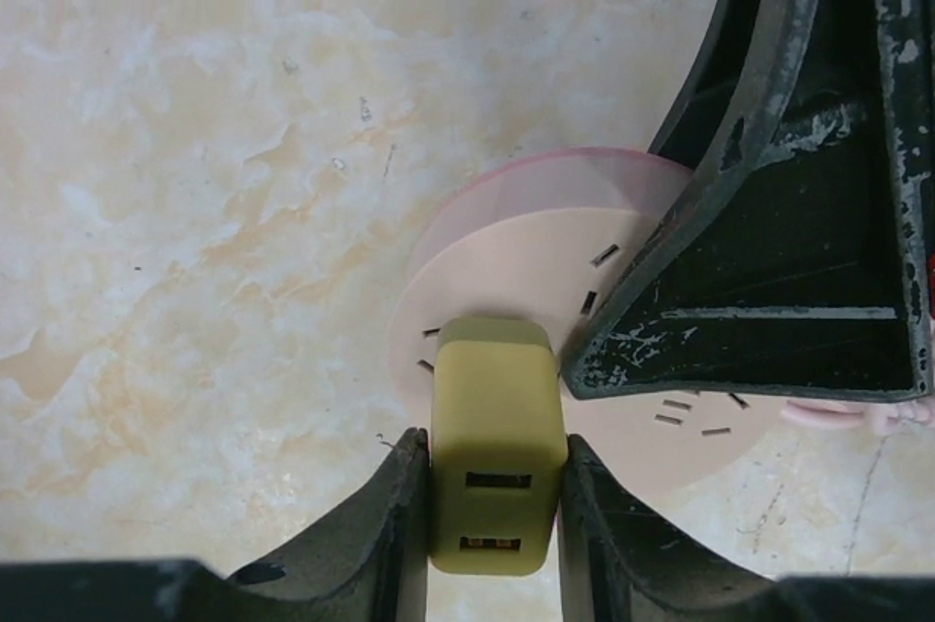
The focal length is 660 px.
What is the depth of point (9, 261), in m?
0.295
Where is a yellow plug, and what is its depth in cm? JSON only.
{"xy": [500, 448], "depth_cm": 12.0}
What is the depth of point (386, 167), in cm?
28.2
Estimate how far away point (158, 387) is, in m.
0.294
